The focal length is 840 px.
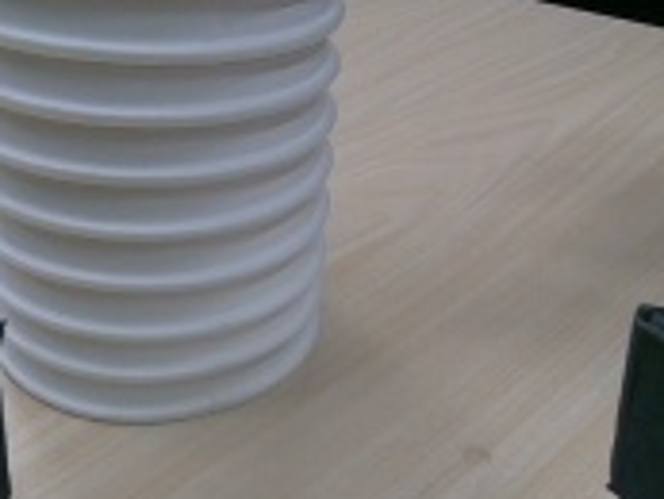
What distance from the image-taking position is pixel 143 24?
5.74 inches

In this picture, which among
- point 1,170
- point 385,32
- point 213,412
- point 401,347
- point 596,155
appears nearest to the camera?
point 1,170

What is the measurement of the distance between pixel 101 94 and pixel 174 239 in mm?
32

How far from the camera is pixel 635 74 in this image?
1.418ft

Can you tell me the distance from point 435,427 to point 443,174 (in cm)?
14.1

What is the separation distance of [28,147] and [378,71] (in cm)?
27.7

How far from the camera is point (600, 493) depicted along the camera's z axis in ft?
0.59

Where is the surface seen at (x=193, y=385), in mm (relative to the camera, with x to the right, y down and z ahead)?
(-32, 31, 186)

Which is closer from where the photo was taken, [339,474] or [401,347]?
[339,474]

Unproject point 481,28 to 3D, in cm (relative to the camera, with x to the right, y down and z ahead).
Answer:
(8.2, -12.4, 49.2)

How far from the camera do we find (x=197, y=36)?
0.491ft

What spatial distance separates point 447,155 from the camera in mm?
332

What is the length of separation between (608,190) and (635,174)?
2.0cm

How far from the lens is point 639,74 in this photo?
0.43 meters

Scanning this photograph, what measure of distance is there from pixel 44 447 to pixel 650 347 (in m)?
0.13

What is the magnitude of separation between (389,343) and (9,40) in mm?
123

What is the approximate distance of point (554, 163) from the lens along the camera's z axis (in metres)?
0.33

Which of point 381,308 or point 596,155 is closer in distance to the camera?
point 381,308

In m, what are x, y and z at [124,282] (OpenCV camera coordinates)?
(-0.043, 0.007, 0.167)

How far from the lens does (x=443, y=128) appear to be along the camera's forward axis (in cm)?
35.8

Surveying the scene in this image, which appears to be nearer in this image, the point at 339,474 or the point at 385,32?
the point at 339,474

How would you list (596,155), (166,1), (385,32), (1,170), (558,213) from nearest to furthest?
1. (166,1)
2. (1,170)
3. (558,213)
4. (596,155)
5. (385,32)

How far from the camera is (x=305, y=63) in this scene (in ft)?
0.56
